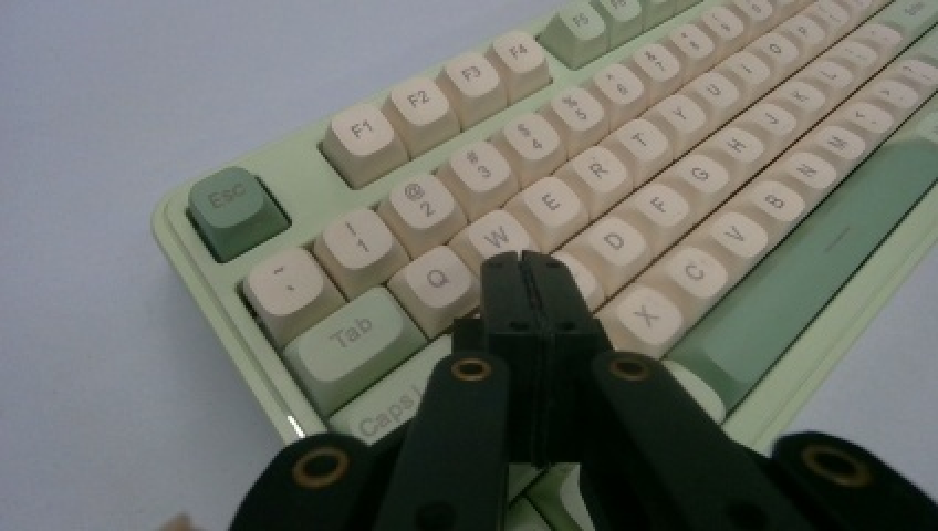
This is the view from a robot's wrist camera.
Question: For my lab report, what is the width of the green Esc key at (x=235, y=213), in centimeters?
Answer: roughly 1.9 cm

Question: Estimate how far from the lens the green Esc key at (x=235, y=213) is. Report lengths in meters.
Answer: roughly 0.113 m

